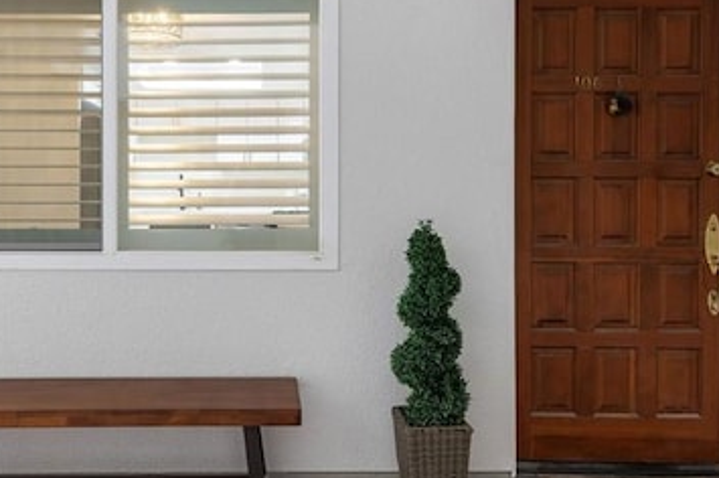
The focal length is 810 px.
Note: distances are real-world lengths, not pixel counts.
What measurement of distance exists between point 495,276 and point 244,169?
1.26m

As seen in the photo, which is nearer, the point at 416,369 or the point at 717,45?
the point at 416,369

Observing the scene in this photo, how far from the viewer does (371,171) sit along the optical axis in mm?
3780

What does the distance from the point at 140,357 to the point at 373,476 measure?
1208mm

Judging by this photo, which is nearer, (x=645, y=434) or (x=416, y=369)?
(x=416, y=369)

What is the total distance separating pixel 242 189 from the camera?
148 inches

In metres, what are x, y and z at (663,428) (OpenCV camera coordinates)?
(1.41, 0.89, 4.10)

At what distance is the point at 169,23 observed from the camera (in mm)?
3673

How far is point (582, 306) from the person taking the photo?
4036 millimetres

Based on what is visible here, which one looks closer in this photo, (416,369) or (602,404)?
(416,369)

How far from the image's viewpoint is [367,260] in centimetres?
380

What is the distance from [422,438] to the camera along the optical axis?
3.40 m

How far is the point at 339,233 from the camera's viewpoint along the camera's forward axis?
12.4ft

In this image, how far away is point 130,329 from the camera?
12.0ft

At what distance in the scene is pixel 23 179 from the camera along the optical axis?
3.63 meters

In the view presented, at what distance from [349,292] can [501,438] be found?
97 cm

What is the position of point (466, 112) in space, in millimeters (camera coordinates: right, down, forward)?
(482, -584, 3816)

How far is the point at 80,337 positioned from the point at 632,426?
2627 millimetres

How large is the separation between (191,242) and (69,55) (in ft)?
3.43

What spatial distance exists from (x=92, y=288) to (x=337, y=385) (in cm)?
122

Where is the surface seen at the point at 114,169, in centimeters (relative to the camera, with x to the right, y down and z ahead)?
(-113, -32, 363)
